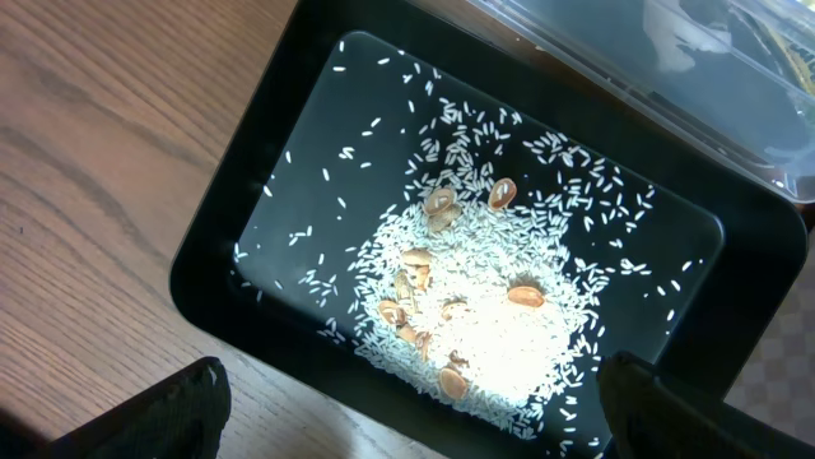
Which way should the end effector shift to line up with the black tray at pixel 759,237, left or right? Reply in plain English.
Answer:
The black tray at pixel 759,237 lies to the gripper's right.
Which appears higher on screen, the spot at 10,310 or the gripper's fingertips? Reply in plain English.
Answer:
In the photo, the spot at 10,310 appears higher than the gripper's fingertips.
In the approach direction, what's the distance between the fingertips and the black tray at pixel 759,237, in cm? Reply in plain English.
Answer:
Only counting the approach direction, the black tray at pixel 759,237 is forward of the fingertip plane by 11.9 cm.
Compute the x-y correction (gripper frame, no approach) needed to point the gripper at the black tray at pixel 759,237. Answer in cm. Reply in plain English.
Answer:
To center the black tray at pixel 759,237 on the tool axis, the gripper moves 18.2 cm to the right and 2.5 cm down.
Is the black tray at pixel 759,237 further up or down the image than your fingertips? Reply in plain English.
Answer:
In the image, the black tray at pixel 759,237 appears further up.
